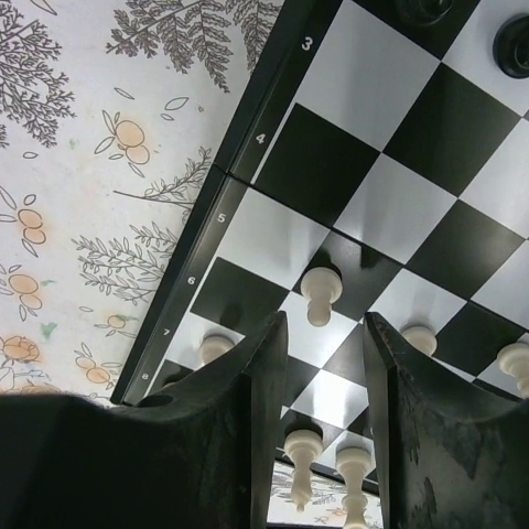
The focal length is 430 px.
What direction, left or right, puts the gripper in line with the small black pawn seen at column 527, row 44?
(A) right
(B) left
(A) right
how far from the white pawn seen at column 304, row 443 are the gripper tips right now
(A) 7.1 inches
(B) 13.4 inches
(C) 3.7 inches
(C) 3.7 inches
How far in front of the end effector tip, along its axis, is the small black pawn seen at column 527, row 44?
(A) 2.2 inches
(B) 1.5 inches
(B) 1.5 inches
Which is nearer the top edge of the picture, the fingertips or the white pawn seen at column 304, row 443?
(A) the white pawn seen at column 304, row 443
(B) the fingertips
(B) the fingertips
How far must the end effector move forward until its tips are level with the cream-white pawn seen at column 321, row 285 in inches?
0.7 inches
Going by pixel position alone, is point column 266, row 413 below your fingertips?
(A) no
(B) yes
(B) yes
